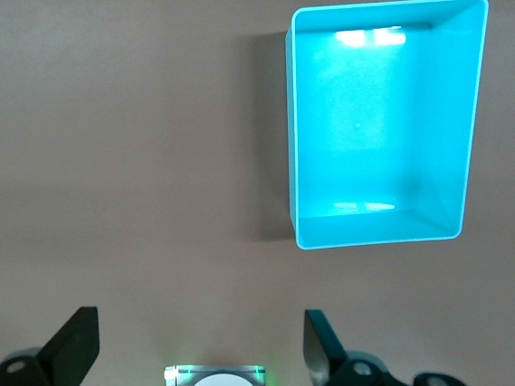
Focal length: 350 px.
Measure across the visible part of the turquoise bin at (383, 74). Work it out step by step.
True size ≈ 32.5 cm
Opposite edges: (386, 3), (392, 241)
Size in the image = √((392 − 386)² + (241 − 3)²) = 238 px
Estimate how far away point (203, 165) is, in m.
0.574
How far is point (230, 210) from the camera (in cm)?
59.4
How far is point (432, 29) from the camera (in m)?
0.523
